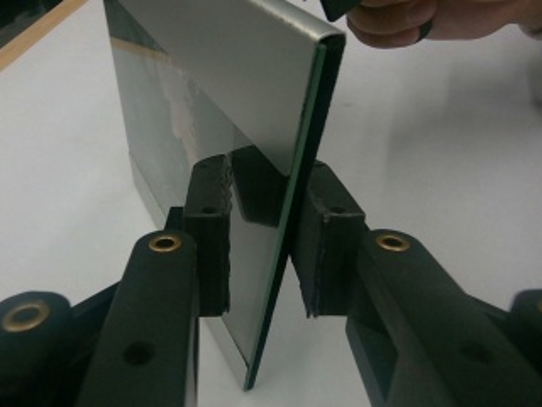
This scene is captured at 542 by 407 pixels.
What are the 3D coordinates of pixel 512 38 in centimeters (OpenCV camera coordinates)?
(20.0, -13.8, 32.6)

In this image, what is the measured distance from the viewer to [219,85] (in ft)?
0.318

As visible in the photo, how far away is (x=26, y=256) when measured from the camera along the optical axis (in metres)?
0.223

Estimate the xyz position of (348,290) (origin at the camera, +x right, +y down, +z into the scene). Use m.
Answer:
(0.017, 0.020, 0.086)

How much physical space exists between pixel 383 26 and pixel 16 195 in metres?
0.272

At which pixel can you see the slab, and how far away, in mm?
(232, 77), 90 mm

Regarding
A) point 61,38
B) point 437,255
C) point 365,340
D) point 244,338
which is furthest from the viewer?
point 61,38

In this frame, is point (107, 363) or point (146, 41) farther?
point (146, 41)

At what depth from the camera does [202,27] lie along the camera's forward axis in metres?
0.096

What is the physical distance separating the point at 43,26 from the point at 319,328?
1.643ft

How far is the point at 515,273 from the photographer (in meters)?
0.196

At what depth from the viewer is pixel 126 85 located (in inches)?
7.88

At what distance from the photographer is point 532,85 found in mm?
285

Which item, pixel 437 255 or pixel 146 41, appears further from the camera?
pixel 437 255

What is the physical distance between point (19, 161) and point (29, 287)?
12.7 centimetres

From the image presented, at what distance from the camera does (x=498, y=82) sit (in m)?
0.292

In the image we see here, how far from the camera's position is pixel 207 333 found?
0.185 metres

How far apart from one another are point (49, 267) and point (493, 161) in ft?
0.935
